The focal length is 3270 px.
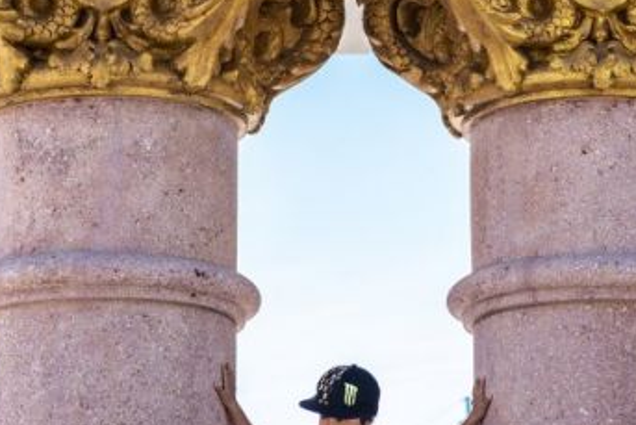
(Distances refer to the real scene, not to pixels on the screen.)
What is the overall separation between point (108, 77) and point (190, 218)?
700mm

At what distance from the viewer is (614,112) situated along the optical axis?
14.2 metres

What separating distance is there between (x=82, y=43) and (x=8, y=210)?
31.4 inches

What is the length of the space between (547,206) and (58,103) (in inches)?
85.3

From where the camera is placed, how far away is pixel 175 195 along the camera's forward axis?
14094mm

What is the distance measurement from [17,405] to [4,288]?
51cm

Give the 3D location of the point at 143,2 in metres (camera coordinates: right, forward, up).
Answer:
(-0.75, 14.10, 0.90)

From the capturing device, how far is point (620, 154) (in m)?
14.1

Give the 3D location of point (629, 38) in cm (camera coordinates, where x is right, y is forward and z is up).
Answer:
(135, 1415, 76)

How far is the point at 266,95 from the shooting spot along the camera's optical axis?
15.0 m

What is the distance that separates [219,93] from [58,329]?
1305 mm

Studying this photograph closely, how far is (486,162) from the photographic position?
14.4 m

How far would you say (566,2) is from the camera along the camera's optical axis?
14.1 meters

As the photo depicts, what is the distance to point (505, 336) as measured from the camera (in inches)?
555

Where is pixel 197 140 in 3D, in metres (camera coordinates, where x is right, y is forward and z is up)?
(-0.53, 14.26, 0.32)

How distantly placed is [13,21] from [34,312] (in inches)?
49.6

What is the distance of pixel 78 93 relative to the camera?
1412 centimetres

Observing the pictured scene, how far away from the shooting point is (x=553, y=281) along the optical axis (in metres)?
13.9
